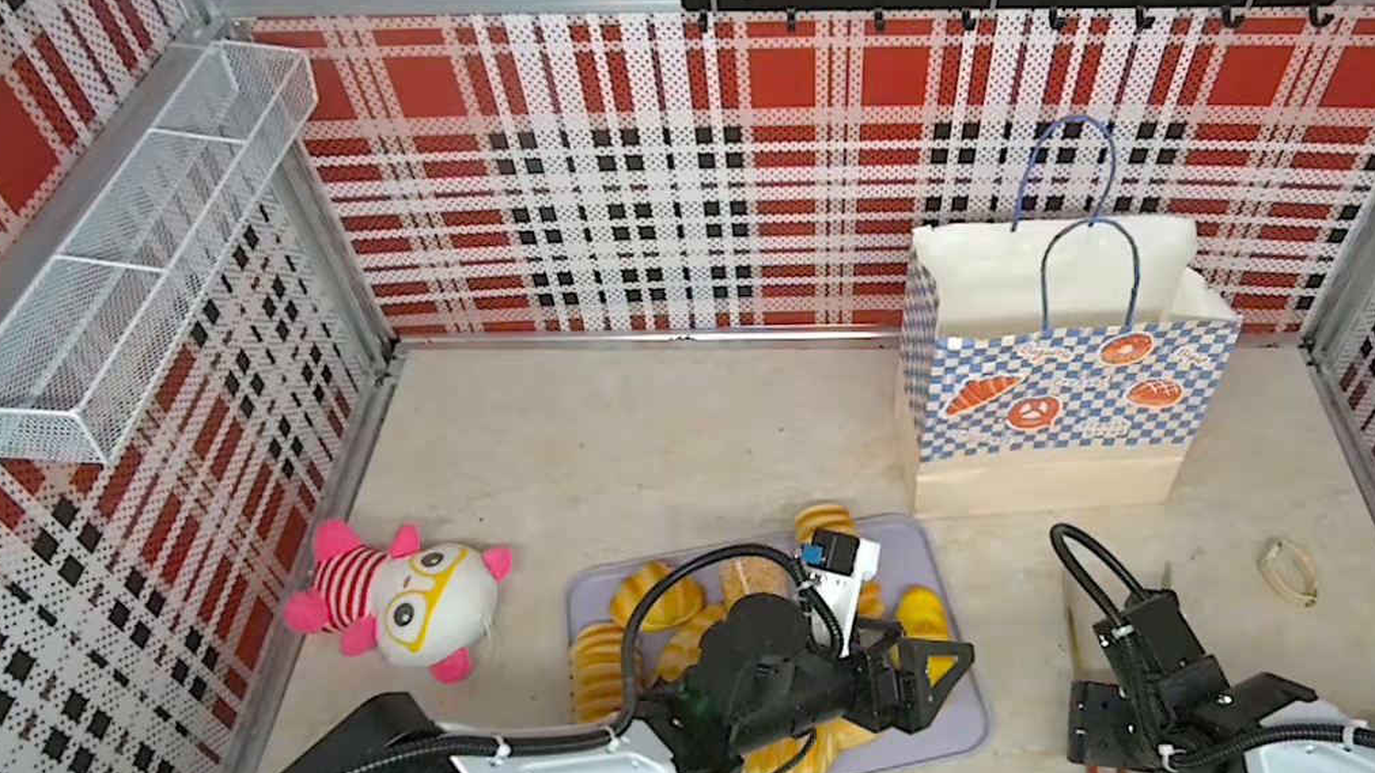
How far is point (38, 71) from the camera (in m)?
0.74
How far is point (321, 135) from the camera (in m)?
1.04
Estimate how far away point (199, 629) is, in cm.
91.9
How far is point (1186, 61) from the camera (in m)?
1.00
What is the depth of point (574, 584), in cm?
100.5
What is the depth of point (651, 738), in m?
0.64
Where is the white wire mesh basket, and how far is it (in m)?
(65, 375), 0.692 m
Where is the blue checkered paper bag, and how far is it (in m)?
(1060, 351), 0.888 m
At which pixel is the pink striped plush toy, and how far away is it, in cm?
(411, 599), 91.7 cm
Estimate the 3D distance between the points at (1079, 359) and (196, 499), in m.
0.82
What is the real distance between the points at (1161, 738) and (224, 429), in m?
0.88
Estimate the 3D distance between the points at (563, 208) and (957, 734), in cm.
71.1
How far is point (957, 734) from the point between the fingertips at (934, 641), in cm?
13.7
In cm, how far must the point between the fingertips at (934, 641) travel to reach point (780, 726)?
16.6
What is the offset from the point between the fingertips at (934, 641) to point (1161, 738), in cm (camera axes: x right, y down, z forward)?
13.6, 3.5, -14.4
